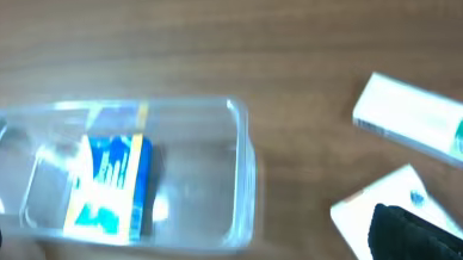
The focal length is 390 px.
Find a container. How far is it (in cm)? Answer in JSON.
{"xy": [199, 187], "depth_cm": 42.3}
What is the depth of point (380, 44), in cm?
43.0
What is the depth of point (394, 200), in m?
0.32
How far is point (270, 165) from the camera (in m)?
0.41
